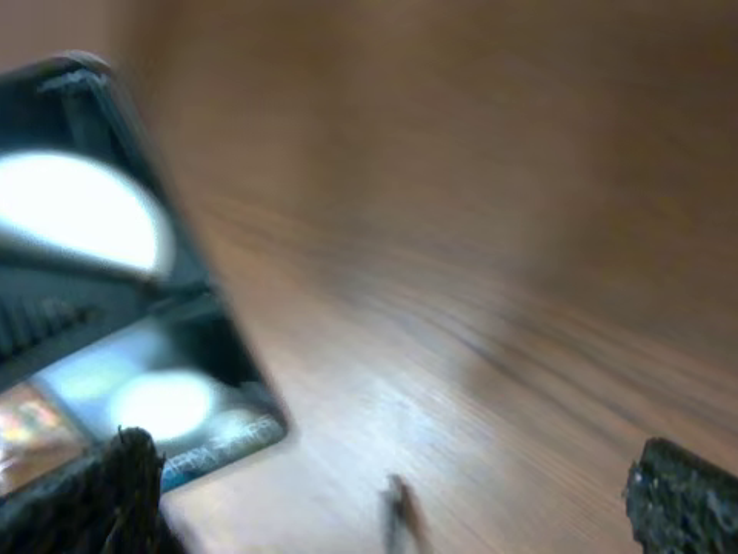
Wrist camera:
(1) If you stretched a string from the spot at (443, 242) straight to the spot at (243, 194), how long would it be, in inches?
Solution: About 9.0 inches apart.
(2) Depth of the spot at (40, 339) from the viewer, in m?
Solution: Looks like 0.152 metres.
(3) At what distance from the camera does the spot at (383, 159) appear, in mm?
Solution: About 268 millimetres from the camera.
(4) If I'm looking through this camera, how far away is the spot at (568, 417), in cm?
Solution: Around 17.8 centimetres.
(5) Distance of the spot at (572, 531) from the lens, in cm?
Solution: Its depth is about 17.5 centimetres.
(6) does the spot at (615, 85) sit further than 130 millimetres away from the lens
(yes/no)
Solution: yes
